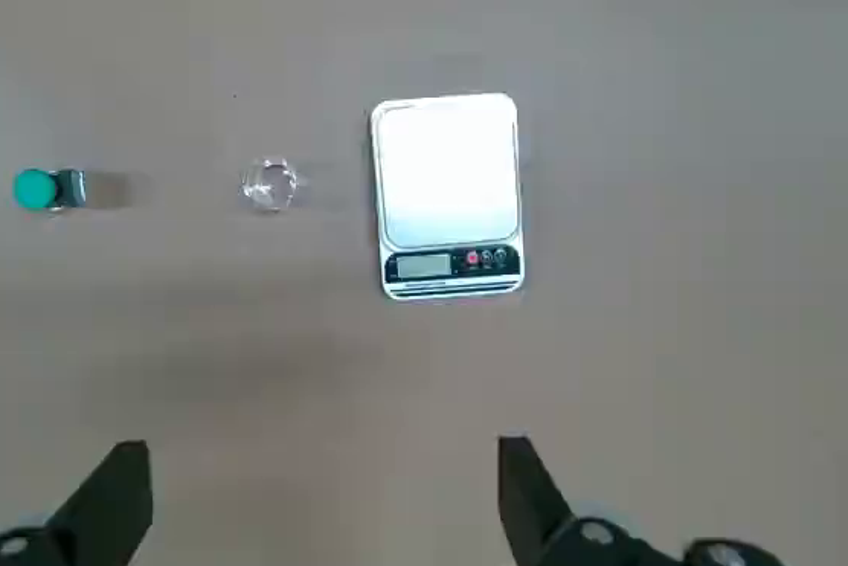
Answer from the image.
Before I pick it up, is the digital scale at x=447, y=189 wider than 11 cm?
yep

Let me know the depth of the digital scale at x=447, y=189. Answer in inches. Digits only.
23.1

